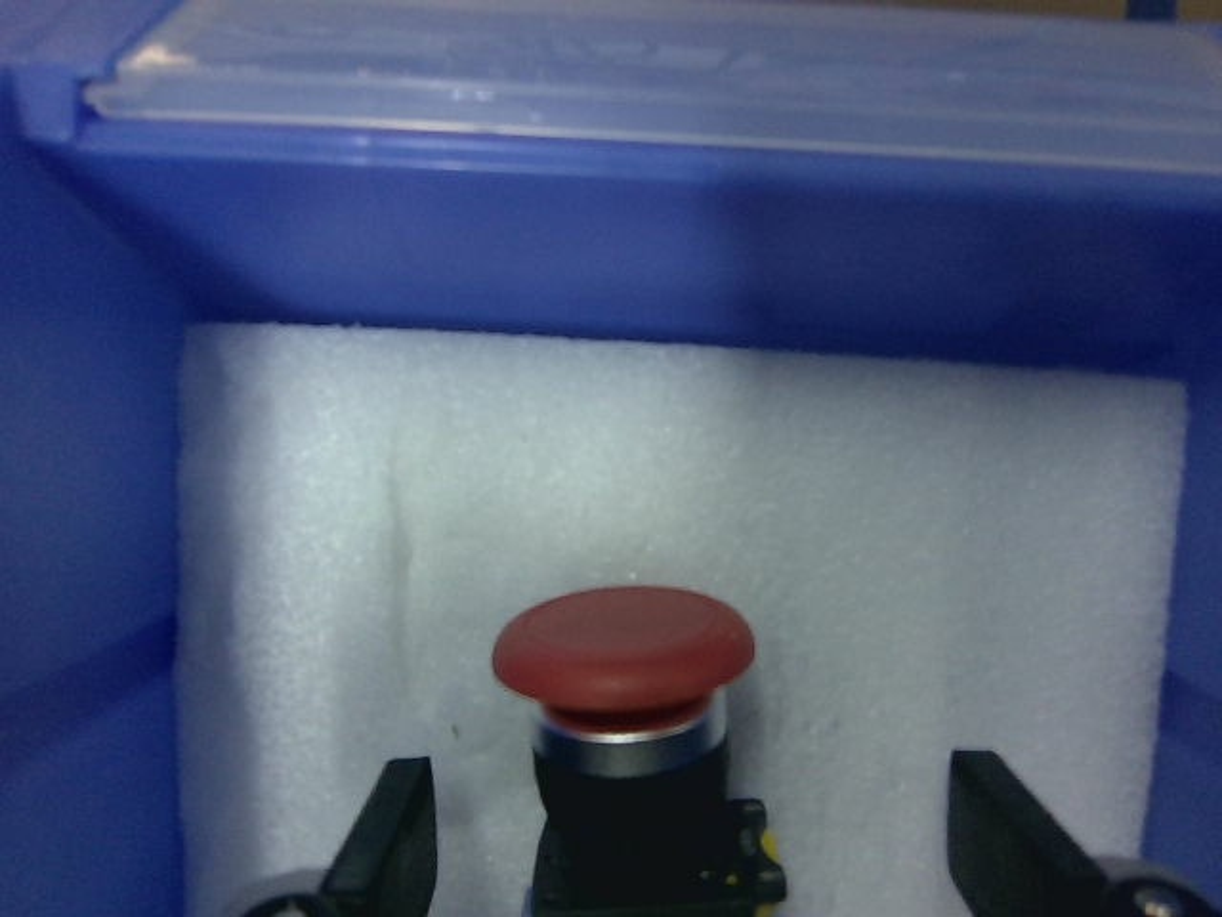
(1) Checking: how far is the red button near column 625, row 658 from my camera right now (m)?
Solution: 0.12 meters
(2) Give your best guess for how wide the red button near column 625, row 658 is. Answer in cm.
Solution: 4 centimeters
